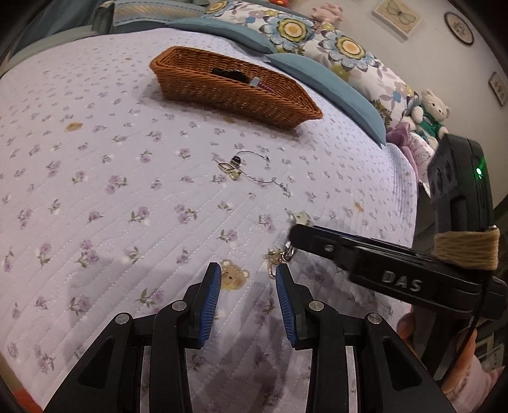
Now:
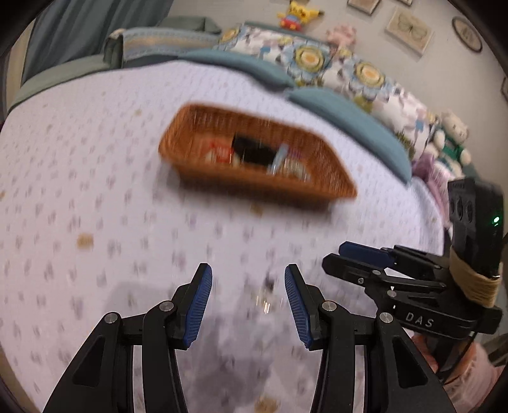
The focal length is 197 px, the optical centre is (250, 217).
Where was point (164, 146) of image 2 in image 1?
[155, 63]
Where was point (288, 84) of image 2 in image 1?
[268, 49]
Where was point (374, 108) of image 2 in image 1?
[351, 76]
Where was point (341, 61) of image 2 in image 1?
[323, 34]
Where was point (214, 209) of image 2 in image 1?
[191, 113]
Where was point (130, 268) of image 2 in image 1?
[110, 140]
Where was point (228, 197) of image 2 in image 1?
[204, 109]
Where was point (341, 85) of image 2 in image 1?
[320, 54]
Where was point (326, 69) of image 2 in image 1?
[308, 40]
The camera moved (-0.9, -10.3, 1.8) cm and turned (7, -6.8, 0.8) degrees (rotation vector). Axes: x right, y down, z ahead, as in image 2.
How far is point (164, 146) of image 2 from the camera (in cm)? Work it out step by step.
Same point in image 1: (155, 63)
Lens distortion: too large to triangulate
Depth ≈ 20.5 cm
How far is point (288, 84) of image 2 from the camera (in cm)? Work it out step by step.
Same point in image 1: (268, 49)
Lens distortion: too large to triangulate
Depth ≈ 70.6 cm
